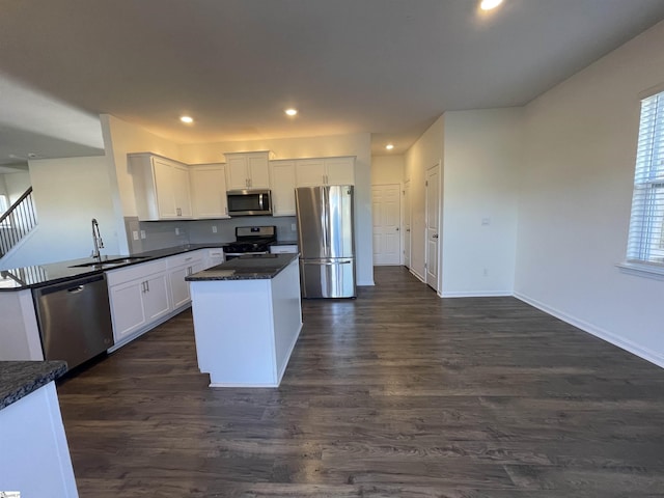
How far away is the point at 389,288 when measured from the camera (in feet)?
15.6

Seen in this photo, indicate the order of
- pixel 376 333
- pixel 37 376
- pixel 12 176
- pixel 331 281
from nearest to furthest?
pixel 37 376 < pixel 376 333 < pixel 331 281 < pixel 12 176

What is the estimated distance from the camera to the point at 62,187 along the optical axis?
5.50 metres

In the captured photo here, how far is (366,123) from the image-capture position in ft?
13.8

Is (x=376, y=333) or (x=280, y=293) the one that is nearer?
(x=280, y=293)

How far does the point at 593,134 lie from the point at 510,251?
1.79 m

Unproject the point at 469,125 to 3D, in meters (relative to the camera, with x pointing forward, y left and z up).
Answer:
(3.88, -2.00, 1.81)

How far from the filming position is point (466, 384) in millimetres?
2078

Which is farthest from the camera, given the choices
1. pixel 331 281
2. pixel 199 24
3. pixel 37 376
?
pixel 331 281

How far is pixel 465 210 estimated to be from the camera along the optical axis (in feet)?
13.1

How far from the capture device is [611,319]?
2617mm

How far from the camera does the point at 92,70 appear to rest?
8.13 feet

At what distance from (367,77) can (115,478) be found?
364 cm

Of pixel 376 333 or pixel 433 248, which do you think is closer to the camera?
pixel 376 333

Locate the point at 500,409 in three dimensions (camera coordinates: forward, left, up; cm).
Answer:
(181, -115, -109)

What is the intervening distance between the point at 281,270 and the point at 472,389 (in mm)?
1760

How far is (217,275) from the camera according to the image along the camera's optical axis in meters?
2.08

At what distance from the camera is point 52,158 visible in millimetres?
5410

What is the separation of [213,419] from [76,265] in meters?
2.53

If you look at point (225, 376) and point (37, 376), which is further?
point (225, 376)

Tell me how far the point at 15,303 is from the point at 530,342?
4.49 m

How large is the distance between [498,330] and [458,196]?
198 cm

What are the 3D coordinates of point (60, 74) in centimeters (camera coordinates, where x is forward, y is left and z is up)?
(253, 258, 166)
